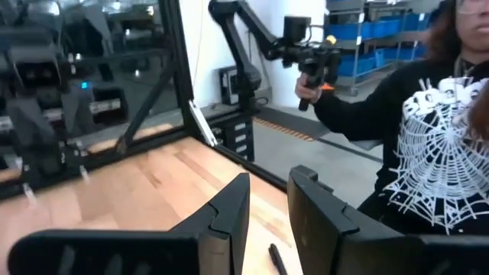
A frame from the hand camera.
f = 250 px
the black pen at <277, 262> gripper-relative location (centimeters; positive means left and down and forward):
(-3, 23, 17)
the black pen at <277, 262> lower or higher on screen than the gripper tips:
lower
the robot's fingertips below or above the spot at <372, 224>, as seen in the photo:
above
